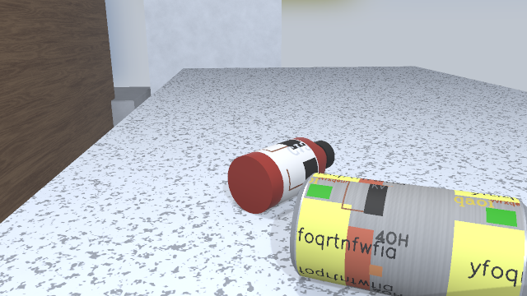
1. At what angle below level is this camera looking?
approx. 16 degrees
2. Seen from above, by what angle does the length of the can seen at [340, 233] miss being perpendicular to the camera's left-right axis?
approx. 68 degrees
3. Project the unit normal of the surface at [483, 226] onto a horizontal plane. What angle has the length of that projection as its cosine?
approx. 51 degrees
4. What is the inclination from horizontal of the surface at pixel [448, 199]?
approx. 12 degrees
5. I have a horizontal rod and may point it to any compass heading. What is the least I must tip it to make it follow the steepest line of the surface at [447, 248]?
approx. 65 degrees
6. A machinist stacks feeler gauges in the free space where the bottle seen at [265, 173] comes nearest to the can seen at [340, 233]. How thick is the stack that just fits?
approx. 51 mm
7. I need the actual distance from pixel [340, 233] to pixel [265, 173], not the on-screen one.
approx. 120 mm
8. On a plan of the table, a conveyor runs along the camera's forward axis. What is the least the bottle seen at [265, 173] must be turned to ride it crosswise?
approx. 50 degrees
